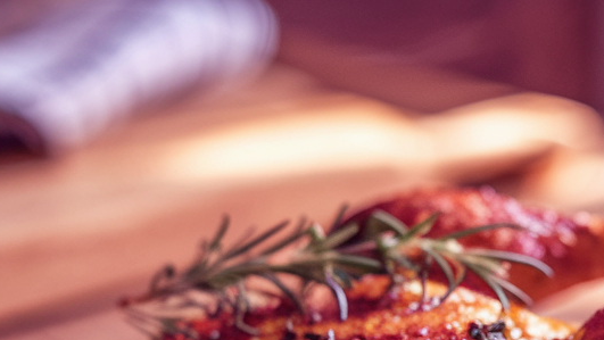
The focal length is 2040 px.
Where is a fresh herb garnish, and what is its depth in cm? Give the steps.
Location: (316, 266)
Opposite edges: (122, 303), (549, 266)
Apparent size = √((549 - 122)² + (303 - 266)²) = 429 px
Actual size ≈ 12.5 cm
Depth = focal length · actual size / apparent size = 2040 · 12.5 / 429 = 59.4 cm
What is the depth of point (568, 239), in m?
0.64
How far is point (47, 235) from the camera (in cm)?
84.7
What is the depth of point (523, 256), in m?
0.61
